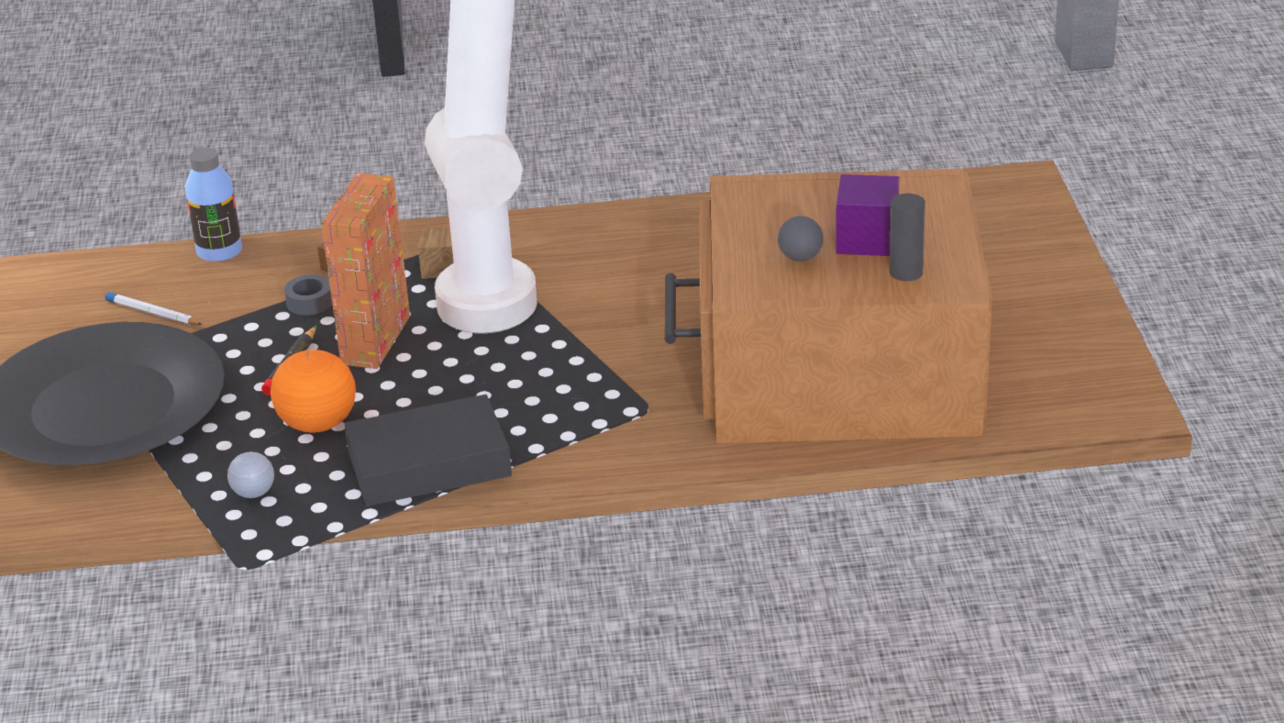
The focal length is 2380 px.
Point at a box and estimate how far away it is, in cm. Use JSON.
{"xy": [427, 450], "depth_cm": 221.8}
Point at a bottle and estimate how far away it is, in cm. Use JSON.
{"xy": [212, 207], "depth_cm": 254.1}
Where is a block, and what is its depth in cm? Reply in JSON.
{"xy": [865, 214], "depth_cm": 222.3}
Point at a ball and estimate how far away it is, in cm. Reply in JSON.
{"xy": [800, 239], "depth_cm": 221.7}
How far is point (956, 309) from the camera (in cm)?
218.0
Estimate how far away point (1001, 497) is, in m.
3.353
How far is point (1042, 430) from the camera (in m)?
2.264
